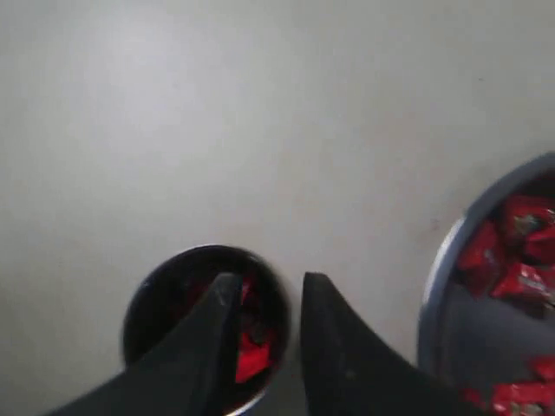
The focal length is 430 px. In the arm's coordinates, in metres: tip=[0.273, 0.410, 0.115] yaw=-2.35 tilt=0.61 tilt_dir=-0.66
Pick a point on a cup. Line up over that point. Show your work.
Cup: pixel (140, 303)
Going straight down, the gripper lands at: (283, 302)
Offset right in the image: about -0.057 m
Offset up in the image: about -0.001 m
Image right, in the arm's axes = (cos(yaw), sin(yaw)) = (cos(-2.35), sin(-2.35)) = (-0.703, -0.711)
Image up, in the arm's axes = (-sin(yaw), cos(yaw)) = (0.711, -0.703)
Move = offset right * image right + offset up * image up = -0.057 * (-0.703, -0.711) + (-0.001) * (0.711, -0.703) = (0.039, 0.041) m
Target = tip + move = (0.273, 0.410) + (0.039, 0.041) = (0.312, 0.451) m
Length of the move = sqrt(0.039^2 + 0.041^2) = 0.057 m
Lined up before the move (within 0.02 m)? 0.057 >= 0.02, so no
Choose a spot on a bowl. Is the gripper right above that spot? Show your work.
Bowl: pixel (434, 287)
Going straight down, the gripper lands at: (283, 302)
Offset right in the image: about 0.071 m
Offset up in the image: about 0.007 m
Image right, in the arm's axes = (cos(yaw), sin(yaw)) = (cos(-2.35), sin(-2.35)) = (-0.703, -0.711)
Image up, in the arm's axes = (-sin(yaw), cos(yaw)) = (0.711, -0.703)
Move = offset right * image right + offset up * image up = 0.071 * (-0.703, -0.711) + 0.007 * (0.711, -0.703) = (-0.045, -0.055) m
Target = tip + move = (0.273, 0.410) + (-0.045, -0.055) = (0.228, 0.355) m
Length of the move = sqrt((-0.045)^2 + (-0.055)^2) = 0.071 m
Lined up (within 0.02 m)? 0.071 >= 0.02, so no
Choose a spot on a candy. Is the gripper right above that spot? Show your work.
Candy: pixel (253, 357)
Going straight down, the gripper lands at: (283, 302)
Offset right in the image: about -0.012 m
Offset up in the image: about -0.023 m
Image right, in the arm's axes = (cos(yaw), sin(yaw)) = (cos(-2.35), sin(-2.35)) = (-0.703, -0.711)
Image up, in the arm's axes = (-sin(yaw), cos(yaw)) = (0.711, -0.703)
Move = offset right * image right + offset up * image up = -0.012 * (-0.703, -0.711) + (-0.023) * (0.711, -0.703) = (-0.008, 0.025) m
Target = tip + move = (0.273, 0.410) + (-0.008, 0.025) = (0.265, 0.435) m
Length of the move = sqrt((-0.008)^2 + 0.025^2) = 0.026 m
Lined up (within 0.02 m)? 0.026 >= 0.02, so no
